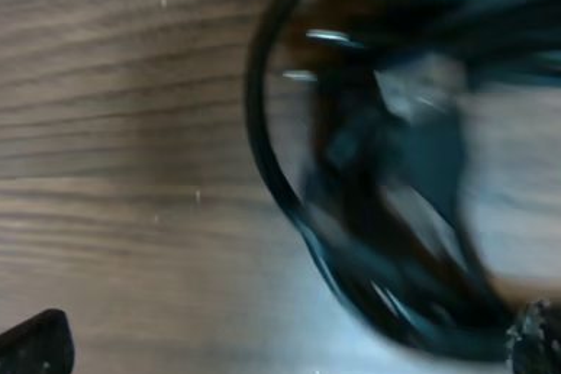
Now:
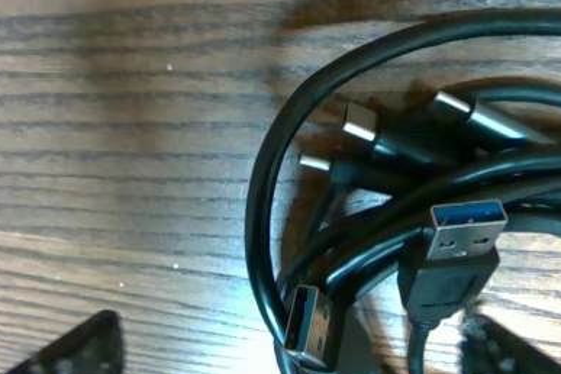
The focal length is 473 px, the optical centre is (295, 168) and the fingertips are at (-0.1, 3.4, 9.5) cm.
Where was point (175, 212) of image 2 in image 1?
[192, 140]
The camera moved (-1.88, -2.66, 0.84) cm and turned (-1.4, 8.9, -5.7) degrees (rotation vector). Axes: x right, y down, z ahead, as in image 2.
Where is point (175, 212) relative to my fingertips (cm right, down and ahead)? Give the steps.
Same point in image 1: (192, 140)
Lens distortion: small
Corrected for the turn = (192, 140) rotated by (1.4, -8.9, 5.7) degrees = (116, 112)
Shift in y = 112 − 212 = -100 px
Pixels from centre = 112 − 168 = -56 px
Depth = (focal length × move down − pixels from centre × move ahead) / shift = (473 × (-2.66) − (-56) × 0.84) / (-100) = (-1258.18 − (-47.04)) / (-100) = -1211.14 / (-100) = 12.1 cm
Right of the camera = (x − centre x) × depth / focal length = (175 − 295) × 12.1 / 473 = -3.1 cm
Down from the camera = (y − centre y) × depth / focal length = (212 − 168) × 12.1 / 473 = 1.1 cm
From the fingertips = (right, down, depth) − fingertips = (-3.1, 1.1, 12.1) − (-0.1, 3.4, 9.5) = (-3.0, -2.3, 2.6) cm
If I closed now, would that point be between the fingertips? no
